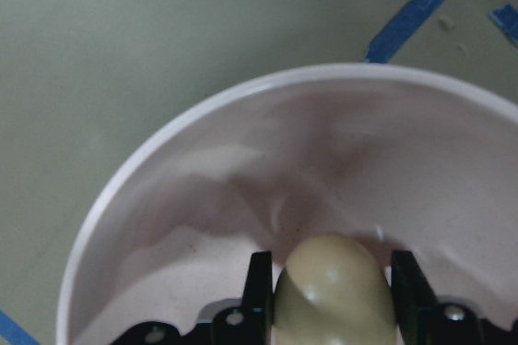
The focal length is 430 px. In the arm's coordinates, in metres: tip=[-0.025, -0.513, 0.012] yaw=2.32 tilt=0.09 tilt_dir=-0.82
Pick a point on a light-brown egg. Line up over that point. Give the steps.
Light-brown egg: at (334, 294)
Going straight down, the gripper lands at: (330, 278)
Offset right in the picture: about 0.002 m
Offset up in the picture: about 0.008 m, after correcting for the viewing angle (in raw pixels, the point is below the landing spot)
Picture right, in the arm's axes = (cos(yaw), sin(yaw)) = (cos(2.32), sin(2.32)) = (-0.681, 0.732)
Picture up, in the arm's axes = (-sin(yaw), cos(yaw)) = (-0.732, -0.681)
Move = offset right * picture right + offset up * picture up = 0.002 * (-0.681, 0.732) + 0.008 * (-0.732, -0.681) = (-0.007, -0.004) m
Target = tip + move = (-0.025, -0.513) + (-0.007, -0.004) = (-0.032, -0.517) m
Length of the move = sqrt((-0.007)^2 + (-0.004)^2) = 0.008 m
Lined up before moving (within 0.02 m)? 0.008 < 0.02, so yes
